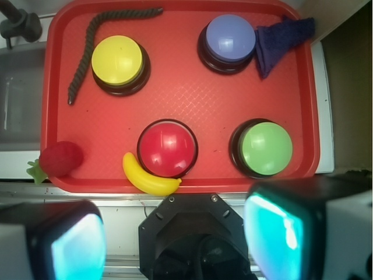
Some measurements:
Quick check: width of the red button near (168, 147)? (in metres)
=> 0.078 metres.
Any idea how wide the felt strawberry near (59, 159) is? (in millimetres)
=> 43 millimetres.
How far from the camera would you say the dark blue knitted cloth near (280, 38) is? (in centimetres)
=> 27.2 centimetres.
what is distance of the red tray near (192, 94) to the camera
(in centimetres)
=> 28.7 centimetres.
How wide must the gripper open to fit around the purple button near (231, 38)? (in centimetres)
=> 7.1 centimetres.
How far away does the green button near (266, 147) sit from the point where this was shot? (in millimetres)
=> 250 millimetres.
